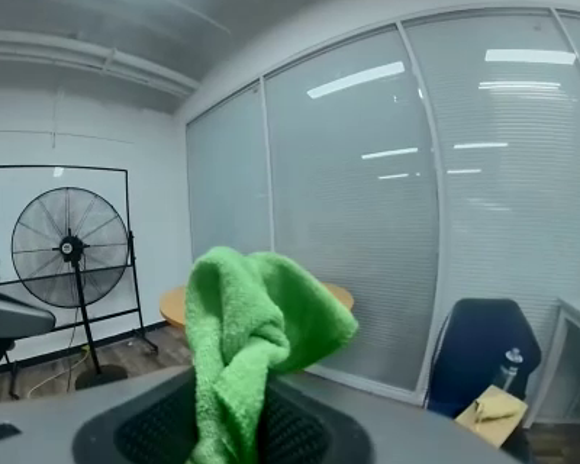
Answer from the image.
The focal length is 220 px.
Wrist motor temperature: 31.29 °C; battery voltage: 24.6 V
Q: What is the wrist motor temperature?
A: 31.29 °C
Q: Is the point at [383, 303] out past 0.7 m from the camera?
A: Yes.
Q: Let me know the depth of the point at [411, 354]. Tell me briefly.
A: 1.19 m or so.
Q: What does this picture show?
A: A green cloth is held up by a black gripper in an office-like room with a large fan, a dark blue chair and frosted glass panels.
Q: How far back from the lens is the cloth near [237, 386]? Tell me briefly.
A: 0.07 m from the camera.
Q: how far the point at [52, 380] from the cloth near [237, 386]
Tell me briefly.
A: They're about 2.14 m apart.
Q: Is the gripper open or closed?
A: It looks closed on the cloth.
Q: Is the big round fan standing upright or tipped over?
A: The fan is standing upright.
